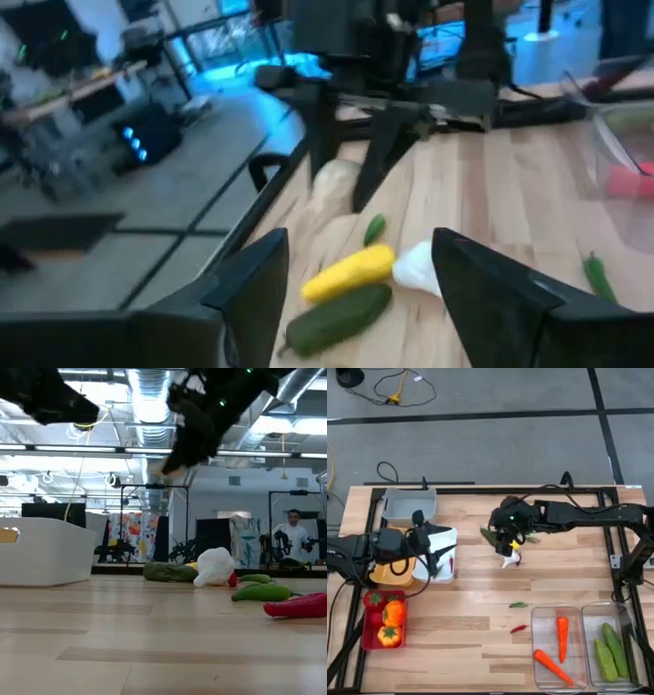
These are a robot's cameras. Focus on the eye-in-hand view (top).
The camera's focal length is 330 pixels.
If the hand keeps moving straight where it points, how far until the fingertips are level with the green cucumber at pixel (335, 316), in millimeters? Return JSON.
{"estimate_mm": 182}
